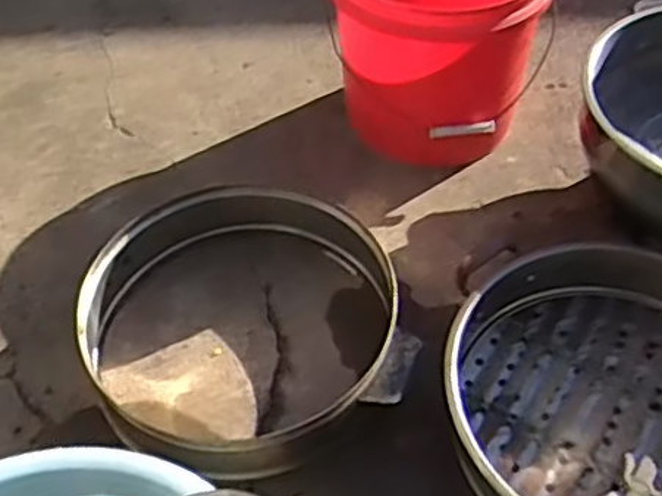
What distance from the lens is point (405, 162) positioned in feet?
3.29

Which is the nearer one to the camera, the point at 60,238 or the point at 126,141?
the point at 60,238

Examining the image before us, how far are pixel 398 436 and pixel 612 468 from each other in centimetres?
19.7

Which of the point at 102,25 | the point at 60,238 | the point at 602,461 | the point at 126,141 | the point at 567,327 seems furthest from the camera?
the point at 102,25

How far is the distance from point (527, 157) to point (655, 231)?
21.1 cm

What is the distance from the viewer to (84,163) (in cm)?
104.5

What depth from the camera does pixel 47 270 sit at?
3.077 ft

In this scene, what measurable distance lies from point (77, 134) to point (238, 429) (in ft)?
1.59

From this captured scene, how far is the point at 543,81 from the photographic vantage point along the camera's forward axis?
1136 mm

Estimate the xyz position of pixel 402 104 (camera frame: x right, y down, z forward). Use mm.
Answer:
(80, -160, 940)

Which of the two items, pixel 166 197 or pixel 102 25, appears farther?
pixel 102 25

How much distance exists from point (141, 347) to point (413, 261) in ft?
0.99

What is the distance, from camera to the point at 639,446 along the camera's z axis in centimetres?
78.7

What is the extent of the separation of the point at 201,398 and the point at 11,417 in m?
0.18

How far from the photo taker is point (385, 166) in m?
1.03

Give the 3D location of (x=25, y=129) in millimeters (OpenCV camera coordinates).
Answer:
(-396, -153, 1093)

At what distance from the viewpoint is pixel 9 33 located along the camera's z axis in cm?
122.6

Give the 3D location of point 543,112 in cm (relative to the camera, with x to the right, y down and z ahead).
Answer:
(27.8, -17.8, 110.4)

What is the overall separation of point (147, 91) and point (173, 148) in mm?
140

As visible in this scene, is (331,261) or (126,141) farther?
(126,141)

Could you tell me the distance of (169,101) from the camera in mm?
1136

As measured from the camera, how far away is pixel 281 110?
110.9 cm

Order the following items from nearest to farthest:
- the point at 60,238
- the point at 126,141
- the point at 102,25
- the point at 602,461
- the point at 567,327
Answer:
the point at 602,461, the point at 567,327, the point at 60,238, the point at 126,141, the point at 102,25
